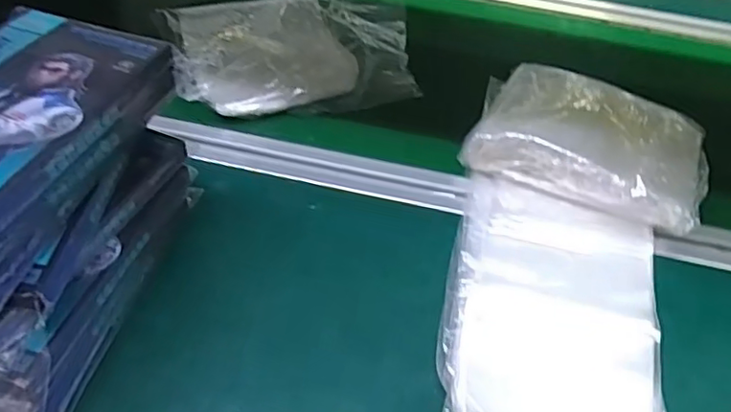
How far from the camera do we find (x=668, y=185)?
43.8cm

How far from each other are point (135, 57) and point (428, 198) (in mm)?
234

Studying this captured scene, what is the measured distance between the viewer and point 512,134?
0.47 metres

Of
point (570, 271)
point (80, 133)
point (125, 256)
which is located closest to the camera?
point (80, 133)

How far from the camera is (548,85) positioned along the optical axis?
525 millimetres

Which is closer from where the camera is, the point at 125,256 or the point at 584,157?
the point at 125,256

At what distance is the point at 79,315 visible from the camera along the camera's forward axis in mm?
335

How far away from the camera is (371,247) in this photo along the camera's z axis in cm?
44.9

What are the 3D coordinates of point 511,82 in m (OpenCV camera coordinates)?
(0.125, -0.105, 0.529)

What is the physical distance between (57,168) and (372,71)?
0.28 m

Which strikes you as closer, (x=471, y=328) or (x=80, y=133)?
(x=80, y=133)

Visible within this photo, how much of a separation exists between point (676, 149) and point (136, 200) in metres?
0.40

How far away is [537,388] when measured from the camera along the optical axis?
36.6 cm

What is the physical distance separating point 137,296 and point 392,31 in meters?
0.33

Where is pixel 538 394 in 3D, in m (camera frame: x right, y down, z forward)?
(0.103, 0.111, 0.363)

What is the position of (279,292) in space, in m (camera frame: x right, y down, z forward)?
(-0.057, 0.058, 0.419)

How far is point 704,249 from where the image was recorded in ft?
1.50

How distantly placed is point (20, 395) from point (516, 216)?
32.8 centimetres

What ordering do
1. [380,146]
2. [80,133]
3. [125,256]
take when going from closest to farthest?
[80,133], [125,256], [380,146]

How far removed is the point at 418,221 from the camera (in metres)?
0.46

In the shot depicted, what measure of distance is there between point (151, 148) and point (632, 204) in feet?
1.09

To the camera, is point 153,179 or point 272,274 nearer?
point 153,179

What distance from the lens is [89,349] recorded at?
346mm
